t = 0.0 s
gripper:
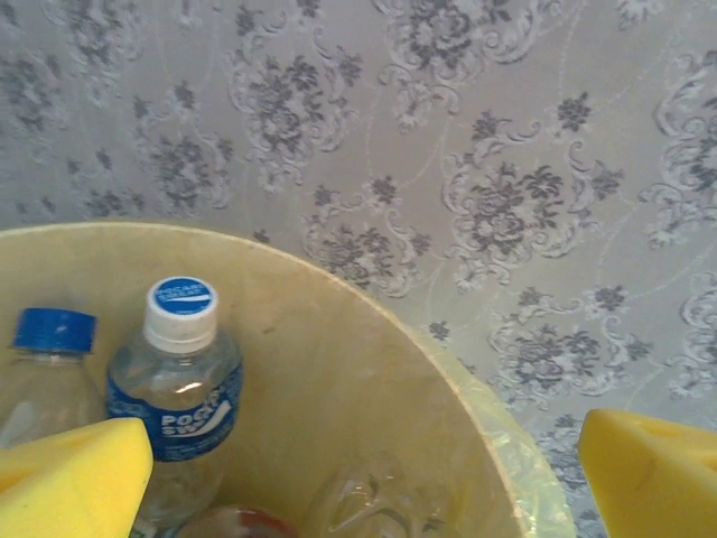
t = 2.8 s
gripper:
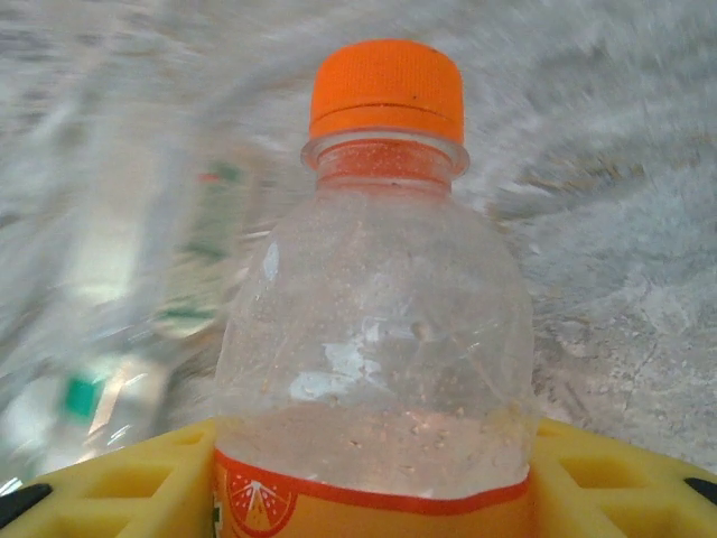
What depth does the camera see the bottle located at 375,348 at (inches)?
2.5
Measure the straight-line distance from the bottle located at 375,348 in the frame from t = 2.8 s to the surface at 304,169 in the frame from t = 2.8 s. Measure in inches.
6.2
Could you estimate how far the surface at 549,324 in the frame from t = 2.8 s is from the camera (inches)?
6.1
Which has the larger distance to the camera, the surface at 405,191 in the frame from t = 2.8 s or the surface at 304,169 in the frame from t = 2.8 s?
surface at 304,169 in the frame from t = 2.8 s
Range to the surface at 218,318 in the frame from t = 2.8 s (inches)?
8.0
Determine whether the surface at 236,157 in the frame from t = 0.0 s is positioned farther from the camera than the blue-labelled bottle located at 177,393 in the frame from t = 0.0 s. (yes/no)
yes
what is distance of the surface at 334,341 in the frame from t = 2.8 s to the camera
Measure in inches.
2.6
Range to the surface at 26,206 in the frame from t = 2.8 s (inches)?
11.5
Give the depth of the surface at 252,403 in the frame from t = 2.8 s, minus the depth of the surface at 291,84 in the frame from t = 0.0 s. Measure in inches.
-5.2
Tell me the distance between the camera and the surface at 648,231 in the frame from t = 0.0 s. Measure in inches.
6.9
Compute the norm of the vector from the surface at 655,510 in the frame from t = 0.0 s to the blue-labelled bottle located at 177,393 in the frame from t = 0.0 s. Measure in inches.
7.3
